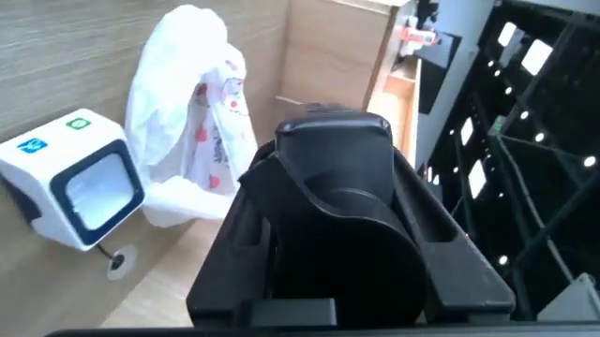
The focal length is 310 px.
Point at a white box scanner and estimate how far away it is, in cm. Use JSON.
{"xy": [67, 168], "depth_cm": 27.8}
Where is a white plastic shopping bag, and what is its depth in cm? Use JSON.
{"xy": [178, 69], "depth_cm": 36.6}
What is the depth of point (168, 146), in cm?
37.3
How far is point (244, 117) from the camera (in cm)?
54.9
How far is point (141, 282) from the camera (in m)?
0.534
